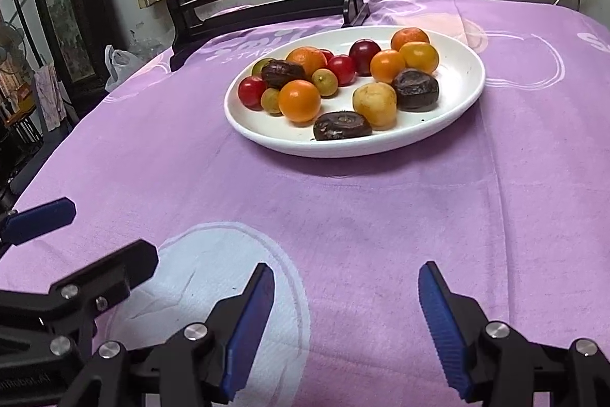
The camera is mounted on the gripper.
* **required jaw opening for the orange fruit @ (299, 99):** 4 centimetres.
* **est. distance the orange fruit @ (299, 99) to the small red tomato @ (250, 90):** 7 centimetres.
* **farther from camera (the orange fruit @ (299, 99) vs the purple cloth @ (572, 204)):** The orange fruit.
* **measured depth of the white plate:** 30 centimetres.
